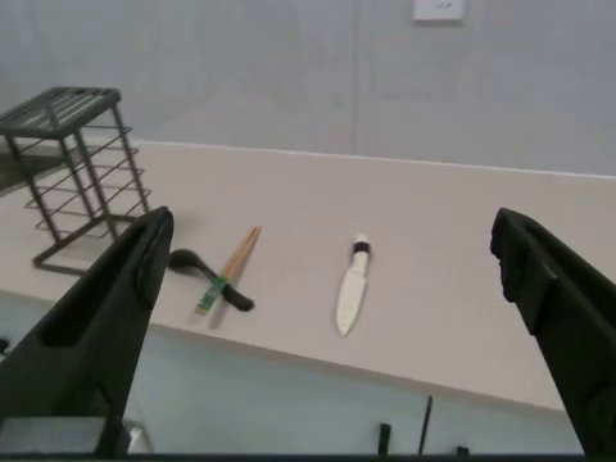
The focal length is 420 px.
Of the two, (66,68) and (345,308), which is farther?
(66,68)

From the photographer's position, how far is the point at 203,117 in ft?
3.37

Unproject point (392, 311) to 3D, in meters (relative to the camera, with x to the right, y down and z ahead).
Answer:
(0.098, 0.094, 0.490)

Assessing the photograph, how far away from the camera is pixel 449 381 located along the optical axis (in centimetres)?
40.1

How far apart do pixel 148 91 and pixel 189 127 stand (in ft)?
0.42

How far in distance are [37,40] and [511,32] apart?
1.09m

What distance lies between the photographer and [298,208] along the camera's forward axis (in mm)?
721

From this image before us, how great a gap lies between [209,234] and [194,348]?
208 millimetres

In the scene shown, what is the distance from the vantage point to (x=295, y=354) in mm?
433

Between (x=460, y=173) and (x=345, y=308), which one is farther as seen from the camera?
(x=460, y=173)

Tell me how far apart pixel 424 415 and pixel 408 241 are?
25.4 cm

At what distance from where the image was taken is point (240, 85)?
95.8 centimetres

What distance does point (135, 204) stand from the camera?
73.6 centimetres

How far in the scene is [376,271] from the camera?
55.9cm

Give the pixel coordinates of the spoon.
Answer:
(193, 262)

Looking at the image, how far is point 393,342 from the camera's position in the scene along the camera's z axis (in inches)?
17.61

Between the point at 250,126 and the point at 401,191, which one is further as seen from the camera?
the point at 250,126

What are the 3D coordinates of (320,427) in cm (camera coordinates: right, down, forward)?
(1.5, 24.1, 51.0)
